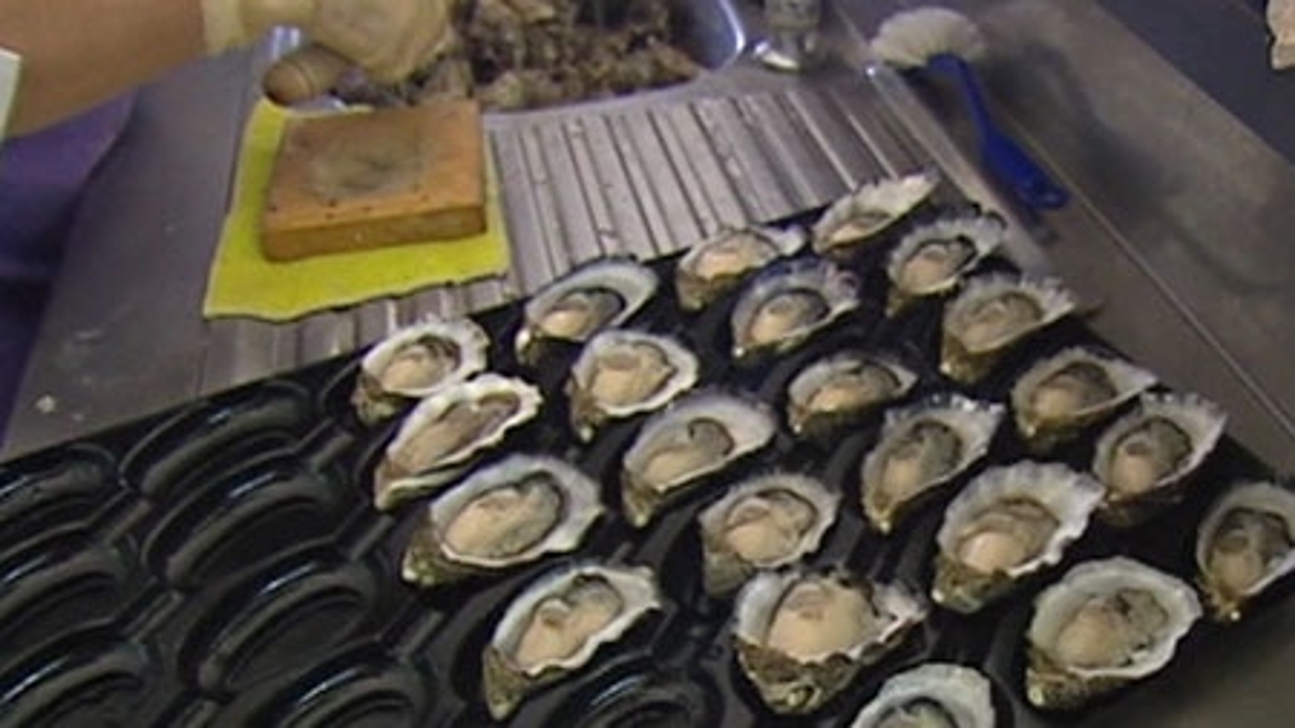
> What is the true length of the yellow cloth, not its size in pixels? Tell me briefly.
The longest measurement of the yellow cloth is around 0.17 m.
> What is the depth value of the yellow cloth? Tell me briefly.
The estimated depth of the yellow cloth from the camera is 1.29 m.
